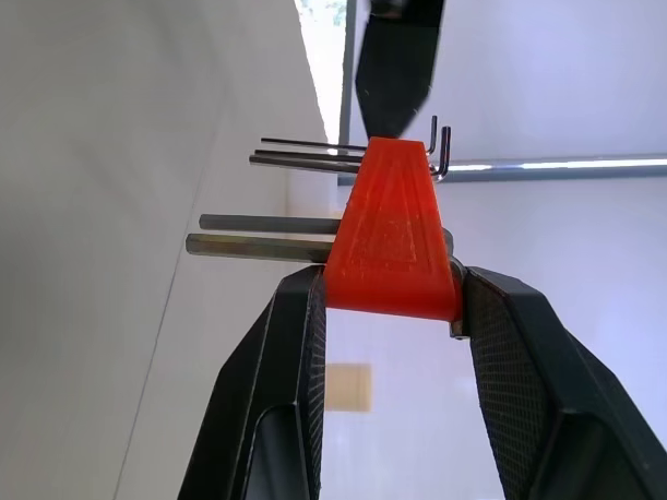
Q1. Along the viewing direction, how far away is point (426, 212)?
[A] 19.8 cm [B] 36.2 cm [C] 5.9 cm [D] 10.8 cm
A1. [D]

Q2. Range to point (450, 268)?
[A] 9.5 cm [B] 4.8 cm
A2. [A]

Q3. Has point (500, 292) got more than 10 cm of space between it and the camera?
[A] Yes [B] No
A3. [B]

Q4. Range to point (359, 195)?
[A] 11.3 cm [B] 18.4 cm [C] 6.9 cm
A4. [A]

